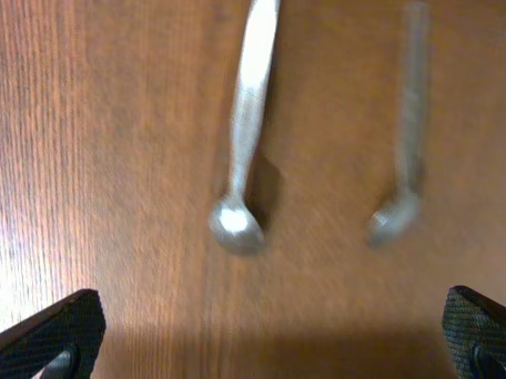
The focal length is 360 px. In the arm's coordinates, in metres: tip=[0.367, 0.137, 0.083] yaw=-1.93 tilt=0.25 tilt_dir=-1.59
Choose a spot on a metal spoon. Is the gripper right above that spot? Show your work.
Metal spoon: pixel (394, 216)
Where the gripper would land: (230, 182)
Error right in the picture ≈ 0.086 m
Error up in the picture ≈ -0.022 m
Picture right, in the arm's axes = (cos(yaw), sin(yaw)) = (cos(-1.93), sin(-1.93)) = (-0.352, -0.936)
Picture up, in the arm's axes = (-sin(yaw), cos(yaw)) = (0.936, -0.352)
Move = error right × picture right + error up × picture up = 0.086 × (-0.352, -0.936) + (-0.022) × (0.936, -0.352) = (-0.051, -0.073) m
Goal = tip + move = (0.367, 0.137) + (-0.051, -0.073) = (0.316, 0.064) m
Length of the move = √((-0.051)² + (-0.073)²) = 0.089 m
Lined up (within 0.02 m)? 0.089 ≥ 0.02, so no
